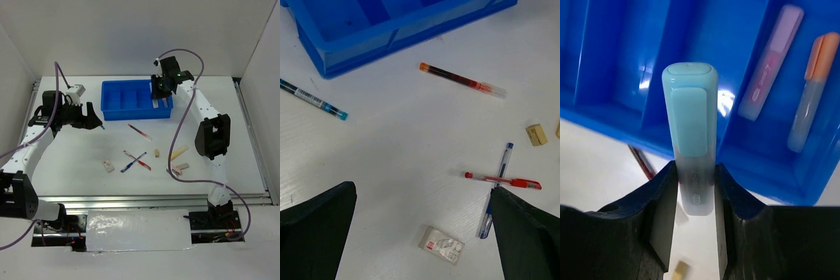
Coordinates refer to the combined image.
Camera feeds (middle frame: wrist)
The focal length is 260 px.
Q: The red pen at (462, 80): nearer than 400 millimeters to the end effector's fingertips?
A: yep
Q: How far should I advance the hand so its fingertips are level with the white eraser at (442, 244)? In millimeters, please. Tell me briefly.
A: 48 millimeters.
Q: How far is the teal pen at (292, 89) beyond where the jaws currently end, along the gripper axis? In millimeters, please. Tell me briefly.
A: 157 millimeters from the fingertips.
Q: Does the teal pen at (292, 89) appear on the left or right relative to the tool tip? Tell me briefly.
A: Left, that's it.
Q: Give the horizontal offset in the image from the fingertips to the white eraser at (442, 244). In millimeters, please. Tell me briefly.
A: For the white eraser at (442, 244): 19 millimeters to the right.
